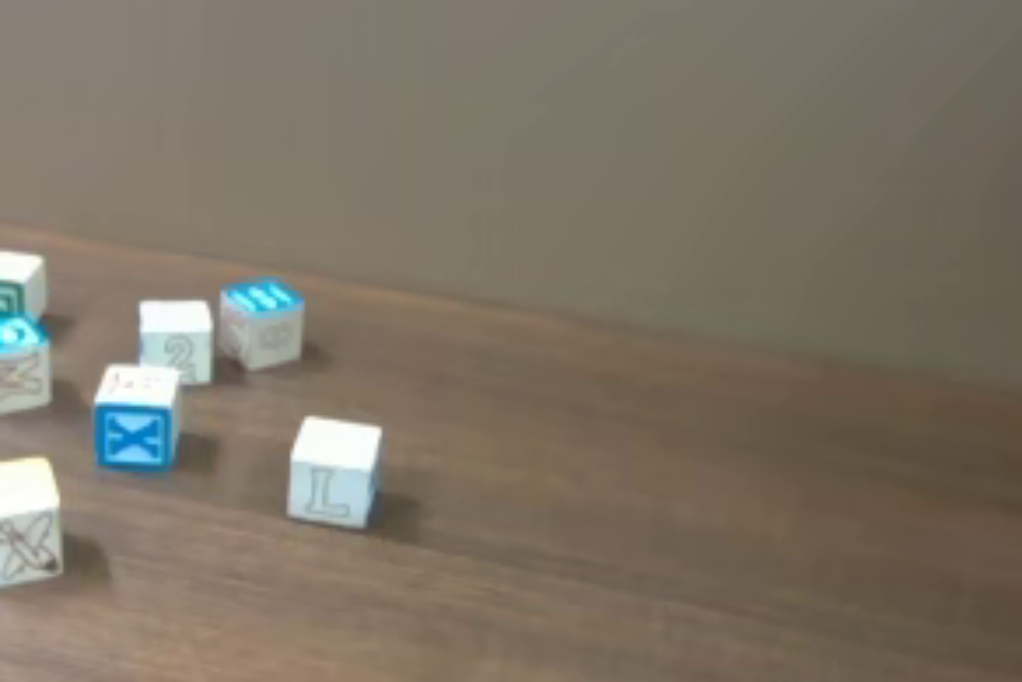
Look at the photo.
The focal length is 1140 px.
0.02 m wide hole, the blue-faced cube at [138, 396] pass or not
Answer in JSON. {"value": false}
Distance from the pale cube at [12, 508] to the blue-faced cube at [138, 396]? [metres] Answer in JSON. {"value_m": 0.083}
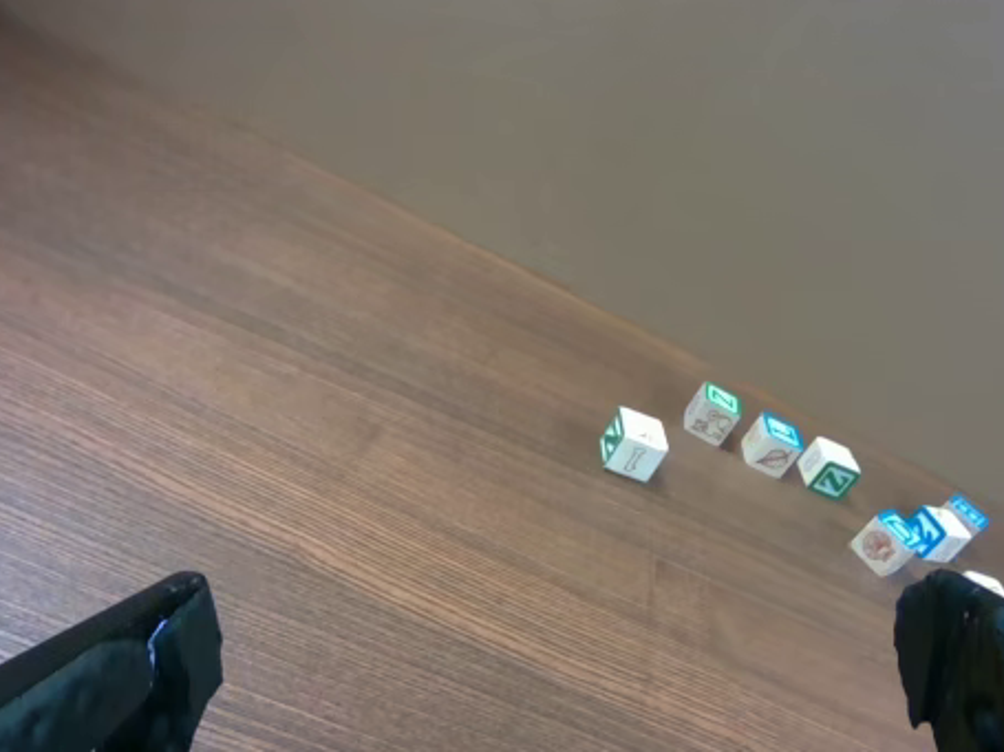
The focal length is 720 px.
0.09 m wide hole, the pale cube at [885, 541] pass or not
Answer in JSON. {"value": true}
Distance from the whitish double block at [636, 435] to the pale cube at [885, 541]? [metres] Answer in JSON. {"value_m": 0.193}
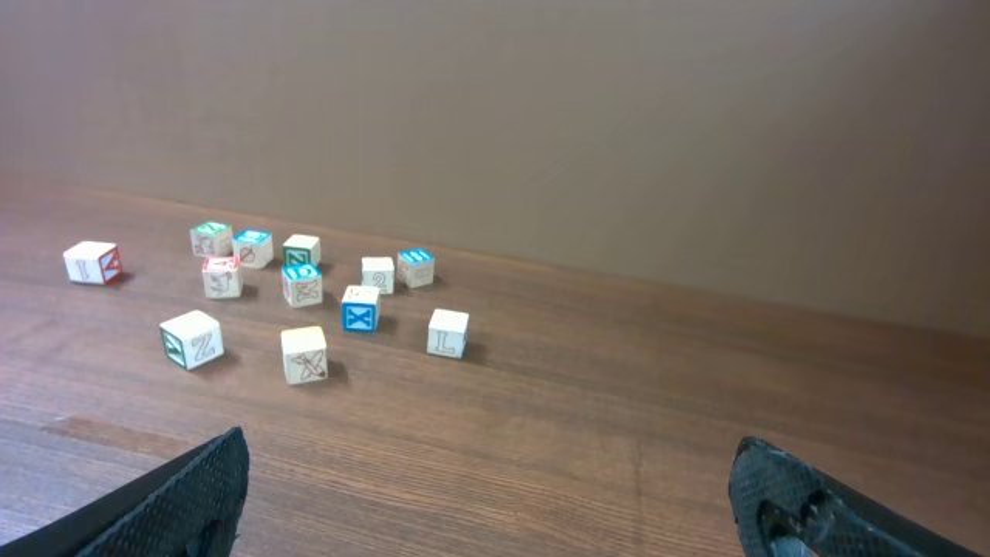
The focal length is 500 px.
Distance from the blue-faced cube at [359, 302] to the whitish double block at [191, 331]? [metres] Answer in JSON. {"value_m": 0.130}
